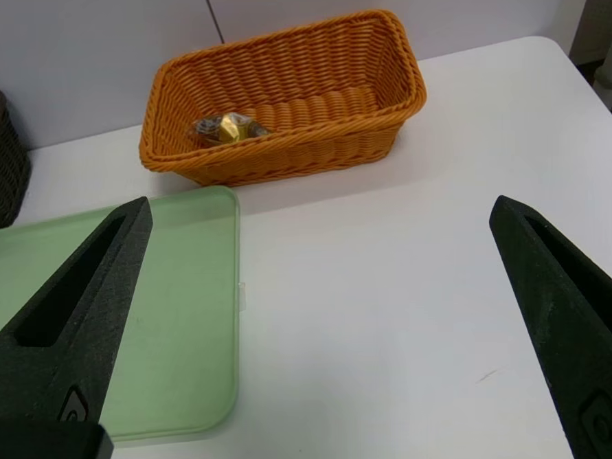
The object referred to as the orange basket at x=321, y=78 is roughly 292 millimeters long.
